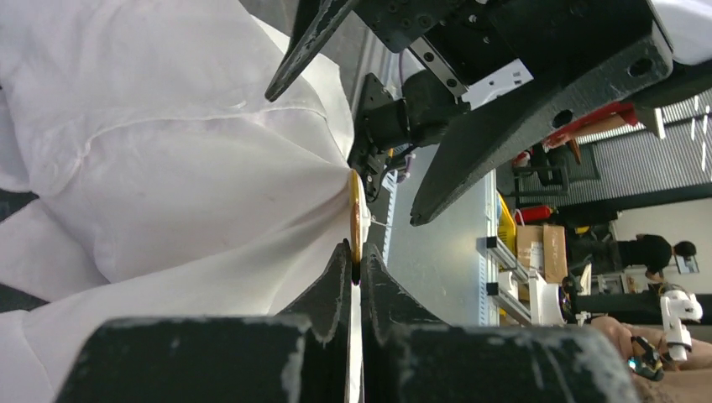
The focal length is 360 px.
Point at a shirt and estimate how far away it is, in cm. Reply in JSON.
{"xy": [646, 252], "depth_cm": 389.5}
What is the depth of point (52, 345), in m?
0.196
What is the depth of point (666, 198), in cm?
363.3
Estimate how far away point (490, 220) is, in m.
0.915
